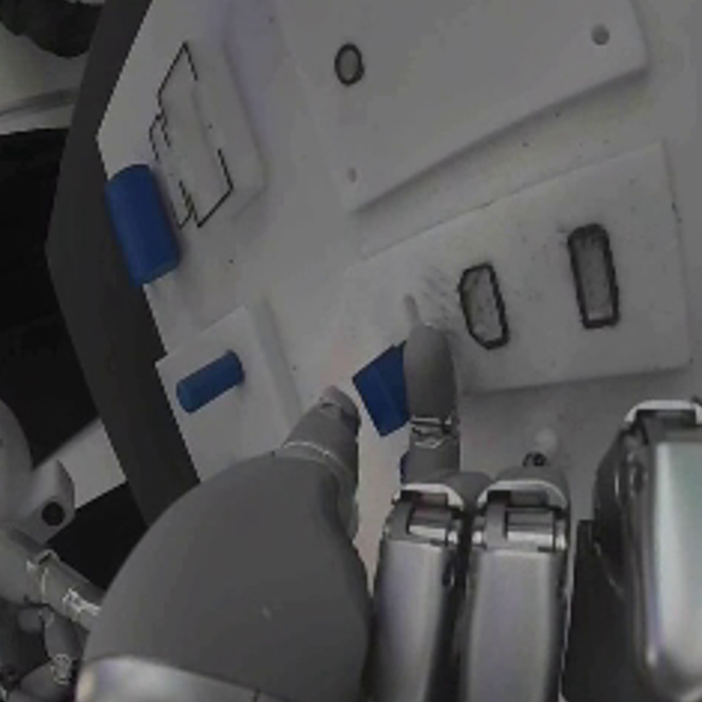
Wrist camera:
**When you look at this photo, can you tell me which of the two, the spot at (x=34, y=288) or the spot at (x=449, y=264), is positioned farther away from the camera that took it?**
Of the spot at (x=34, y=288) and the spot at (x=449, y=264), the more distant from the viewpoint is the spot at (x=34, y=288).

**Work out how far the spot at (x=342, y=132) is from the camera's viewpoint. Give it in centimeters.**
From the viewpoint of this photo, the spot at (x=342, y=132) is 14.3 centimetres away.

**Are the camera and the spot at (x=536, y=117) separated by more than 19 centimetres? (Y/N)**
N

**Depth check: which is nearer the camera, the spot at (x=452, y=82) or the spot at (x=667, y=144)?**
In the depth comparison of the spot at (x=452, y=82) and the spot at (x=667, y=144), the closer one is the spot at (x=667, y=144).

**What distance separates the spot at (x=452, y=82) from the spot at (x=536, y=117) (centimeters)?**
Measured in 3D, the distance from the spot at (x=452, y=82) to the spot at (x=536, y=117) is 2.6 centimetres.

